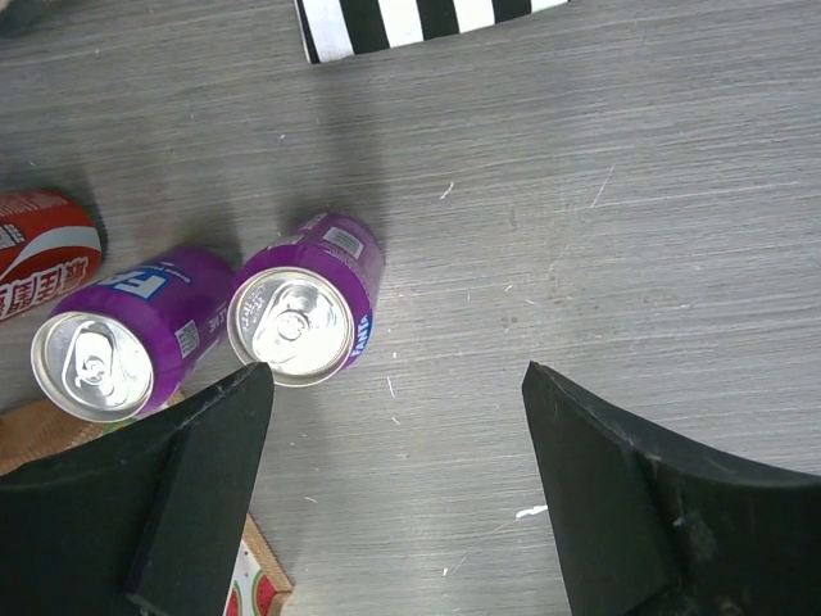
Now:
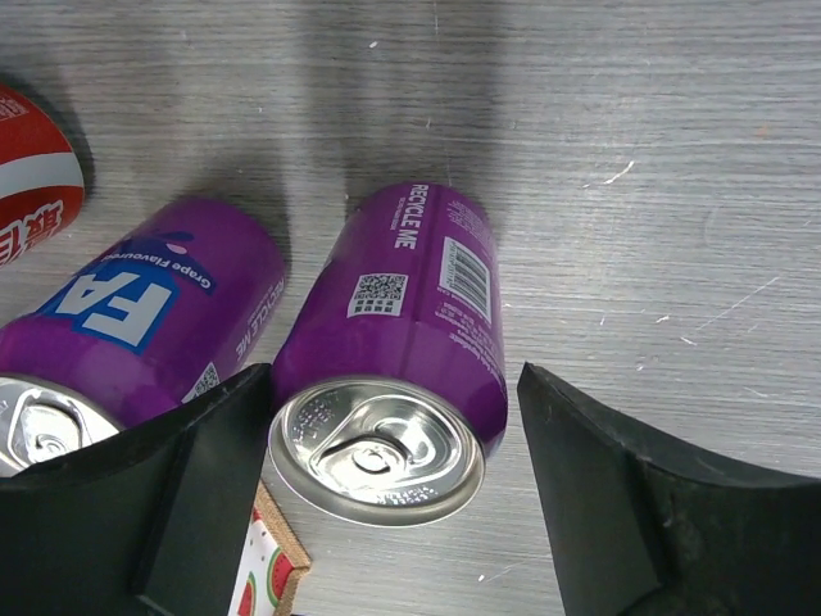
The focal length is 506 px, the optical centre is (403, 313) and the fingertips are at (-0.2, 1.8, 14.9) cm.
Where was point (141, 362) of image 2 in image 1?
[150, 307]
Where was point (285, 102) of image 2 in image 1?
[233, 177]
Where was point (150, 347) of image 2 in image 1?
[155, 301]
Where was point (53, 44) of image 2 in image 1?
[85, 163]
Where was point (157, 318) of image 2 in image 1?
[158, 289]
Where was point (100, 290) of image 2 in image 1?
[122, 277]
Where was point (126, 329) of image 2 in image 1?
[140, 290]
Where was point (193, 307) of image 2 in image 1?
[179, 289]
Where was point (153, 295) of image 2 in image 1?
[154, 280]
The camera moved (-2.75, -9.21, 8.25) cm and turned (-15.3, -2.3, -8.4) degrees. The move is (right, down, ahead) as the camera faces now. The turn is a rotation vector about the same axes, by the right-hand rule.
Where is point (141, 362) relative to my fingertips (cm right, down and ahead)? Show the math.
Same point in image 1: (150, 307)
Lens distortion: small
With the camera's turn undone = (150, 307) rotated by (15.3, 2.3, 8.4) degrees = (177, 133)
Parallax in y = 133 − 362 = -229 px
Pixels from centre = 133 − 313 = -180 px
Depth = (focal length × move down − pixels from centre × move ahead) / parallax = (506 × (-9.21) − (-180) × 8.25) / (-229) = (-4660.26 − (-1485)) / (-229) = -3175.26 / (-229) = 13.9 cm
Right of the camera = (x − centre x) × depth / focal length = (141 − 403) × 13.9 / 506 = -7.2 cm
Down from the camera = (y − centre y) × depth / focal length = (362 − 313) × 13.9 / 506 = 1.3 cm
Offset = (right, down, depth) − fingertips = (-7.2, 1.3, 13.9) − (-0.2, 1.8, 14.9) = (-7.0, -0.5, -1.0) cm
Between the fingers? no
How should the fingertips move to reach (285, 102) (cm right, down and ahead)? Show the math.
Same point in image 1: (233, 177)
Lens distortion: small
With the camera's turn undone = (233, 177) rotated by (15.3, 2.3, 8.4) degrees = (270, -6)
Parallax in y = -6 − 102 = -108 px
Pixels from centre = -6 − 313 = -319 px
Depth = (focal length × move down − pixels from centre × move ahead) / parallax = (506 × (-9.21) − (-319) × 8.25) / (-108) = (-4660.26 − (-2631.75)) / (-108) = -2028.51 / (-108) = 18.8 cm
Right of the camera = (x − centre x) × depth / focal length = (285 − 403) × 18.8 / 506 = -4.4 cm
Down from the camera = (y − centre y) × depth / focal length = (102 − 313) × 18.8 / 506 = -7.8 cm
Offset = (right, down, depth) − fingertips = (-4.4, -7.8, 18.8) − (-0.2, 1.8, 14.9) = (-4.2, -9.6, 3.9) cm
Between the fingers? no
